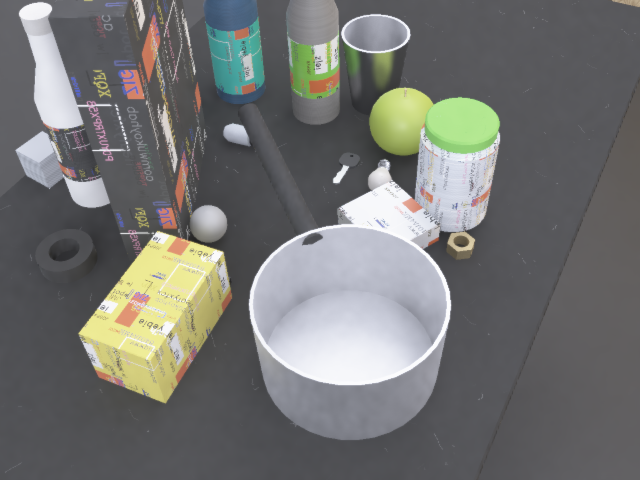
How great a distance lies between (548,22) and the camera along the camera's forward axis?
3.531 feet

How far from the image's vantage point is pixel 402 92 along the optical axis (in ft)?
2.82

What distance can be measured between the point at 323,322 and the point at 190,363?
13.3 cm

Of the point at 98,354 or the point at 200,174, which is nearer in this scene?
the point at 98,354

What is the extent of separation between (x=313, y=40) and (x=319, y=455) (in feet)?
1.50

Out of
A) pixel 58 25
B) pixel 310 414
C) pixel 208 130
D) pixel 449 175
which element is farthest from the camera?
pixel 208 130

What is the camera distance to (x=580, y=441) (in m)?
1.30

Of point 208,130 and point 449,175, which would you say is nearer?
point 449,175

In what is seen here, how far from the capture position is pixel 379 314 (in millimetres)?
737

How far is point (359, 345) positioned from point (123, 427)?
0.743 feet

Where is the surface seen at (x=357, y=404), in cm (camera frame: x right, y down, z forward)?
(3.0, 13.2, 60.4)

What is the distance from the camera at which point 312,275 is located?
0.73 metres

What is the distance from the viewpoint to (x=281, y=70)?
1018 millimetres

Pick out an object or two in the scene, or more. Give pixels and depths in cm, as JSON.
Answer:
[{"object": "ball", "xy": [208, 223], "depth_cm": 78.4}, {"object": "jar", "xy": [457, 162], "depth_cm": 73.0}]

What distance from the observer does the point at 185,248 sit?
711 mm

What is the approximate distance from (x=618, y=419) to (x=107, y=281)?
960 mm

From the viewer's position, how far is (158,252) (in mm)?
709

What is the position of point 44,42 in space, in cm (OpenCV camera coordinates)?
(-26.0, -18.7, 71.1)
